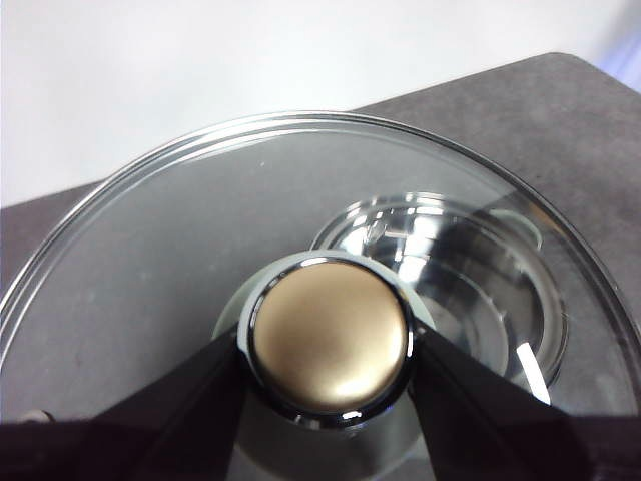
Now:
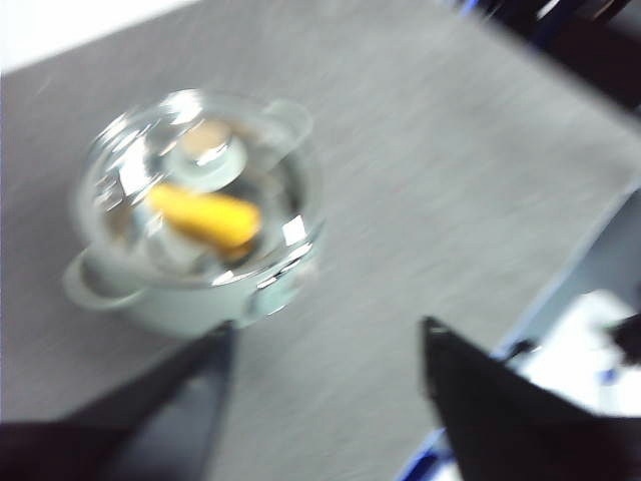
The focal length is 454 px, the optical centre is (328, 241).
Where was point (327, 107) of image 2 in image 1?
hidden
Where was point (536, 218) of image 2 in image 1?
out of view
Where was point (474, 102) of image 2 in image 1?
out of view
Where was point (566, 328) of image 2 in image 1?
out of view
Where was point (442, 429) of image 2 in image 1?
on the gripper
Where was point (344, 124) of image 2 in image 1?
hidden
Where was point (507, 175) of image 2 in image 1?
out of view
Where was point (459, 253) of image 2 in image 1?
out of view
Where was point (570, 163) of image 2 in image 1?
out of view
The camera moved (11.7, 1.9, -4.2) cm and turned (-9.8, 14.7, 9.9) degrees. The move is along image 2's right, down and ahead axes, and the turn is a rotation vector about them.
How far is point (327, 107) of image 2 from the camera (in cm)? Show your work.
In image 1: hidden, so can't triangulate
Depth ~ 75.4 cm
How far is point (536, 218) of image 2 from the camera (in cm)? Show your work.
In image 1: out of view, so can't triangulate
Depth ~ 68.7 cm
